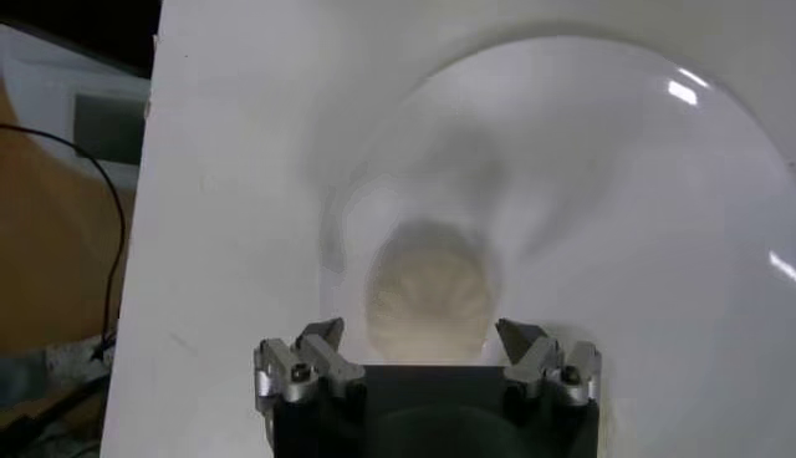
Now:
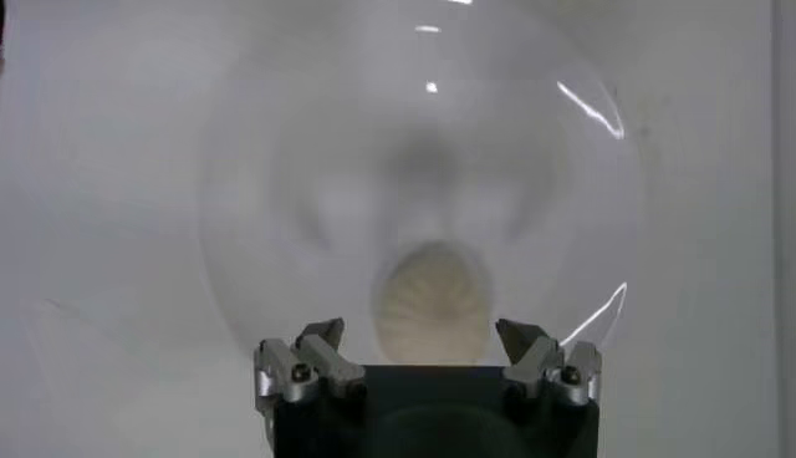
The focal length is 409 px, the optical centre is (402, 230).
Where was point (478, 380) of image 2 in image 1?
on the gripper
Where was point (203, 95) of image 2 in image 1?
[328, 143]
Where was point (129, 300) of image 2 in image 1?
[245, 345]
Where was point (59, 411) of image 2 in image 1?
[178, 440]
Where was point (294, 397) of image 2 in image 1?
on the gripper
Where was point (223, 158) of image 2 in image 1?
[346, 218]
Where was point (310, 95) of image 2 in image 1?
[440, 153]
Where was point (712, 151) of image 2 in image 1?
out of view
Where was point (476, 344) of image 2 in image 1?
hidden
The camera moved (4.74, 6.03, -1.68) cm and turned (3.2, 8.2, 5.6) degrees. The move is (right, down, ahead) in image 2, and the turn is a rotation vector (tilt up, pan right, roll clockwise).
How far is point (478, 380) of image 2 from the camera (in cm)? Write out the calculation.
In image 1: it moves with the camera, so can't triangulate
Depth by eye ≈ 15.6 cm
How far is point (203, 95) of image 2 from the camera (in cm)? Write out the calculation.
In image 1: (328, 143)
Lens distortion: small
With the camera's turn undone = (328, 143) rotated by (-3.2, -8.2, -5.6) degrees = (259, 174)
Disparity in y = 174 − 95 = 79 px
Pixels from centre = 174 − 230 = -56 px
Depth = (focal length × move down − pixels from centre × move ahead) ÷ disparity = (409 × 6.03 − (-56) × (-1.68)) ÷ 79 = (2466.27 − 94.08) ÷ 79 = 2372.19 ÷ 79 = 30.0 cm
